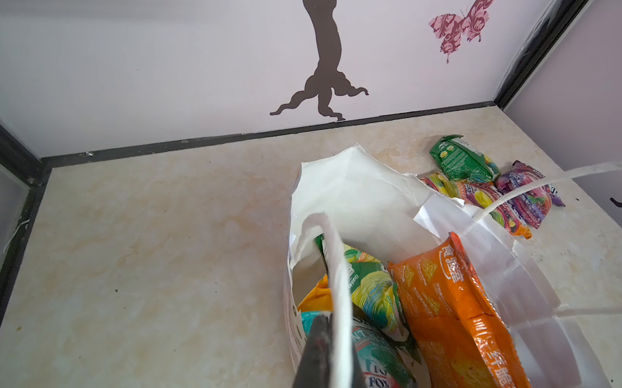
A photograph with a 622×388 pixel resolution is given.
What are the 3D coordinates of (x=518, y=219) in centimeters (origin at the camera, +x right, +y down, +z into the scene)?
(40.4, 4.7, 47.2)

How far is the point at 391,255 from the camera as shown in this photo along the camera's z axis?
12.03 inches

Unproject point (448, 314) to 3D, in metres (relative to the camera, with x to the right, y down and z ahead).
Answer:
(0.114, 0.093, 0.205)

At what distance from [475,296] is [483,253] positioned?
38mm

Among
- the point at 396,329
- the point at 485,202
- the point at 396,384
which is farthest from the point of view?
the point at 485,202

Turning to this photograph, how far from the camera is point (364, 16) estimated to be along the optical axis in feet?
1.63

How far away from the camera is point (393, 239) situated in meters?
0.29

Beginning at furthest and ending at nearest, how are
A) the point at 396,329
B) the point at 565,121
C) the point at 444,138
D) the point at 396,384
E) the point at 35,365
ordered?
the point at 565,121 → the point at 444,138 → the point at 35,365 → the point at 396,329 → the point at 396,384

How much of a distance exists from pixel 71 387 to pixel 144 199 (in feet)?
0.84

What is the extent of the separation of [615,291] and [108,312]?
0.85m

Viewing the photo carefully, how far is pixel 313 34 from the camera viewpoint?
494 mm

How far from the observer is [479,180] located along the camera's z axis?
0.53 m

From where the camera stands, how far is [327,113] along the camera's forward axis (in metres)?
0.64

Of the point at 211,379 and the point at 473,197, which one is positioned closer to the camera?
the point at 211,379

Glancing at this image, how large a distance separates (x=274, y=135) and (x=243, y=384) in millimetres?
452

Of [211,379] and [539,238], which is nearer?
[211,379]

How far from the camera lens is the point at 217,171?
521mm

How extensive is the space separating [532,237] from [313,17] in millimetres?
600

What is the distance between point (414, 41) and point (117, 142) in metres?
0.68

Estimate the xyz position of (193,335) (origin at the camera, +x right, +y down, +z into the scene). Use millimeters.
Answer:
(-163, 184, 367)

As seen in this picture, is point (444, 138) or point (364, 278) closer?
point (364, 278)

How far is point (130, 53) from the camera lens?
0.43 m

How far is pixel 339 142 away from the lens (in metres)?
0.60
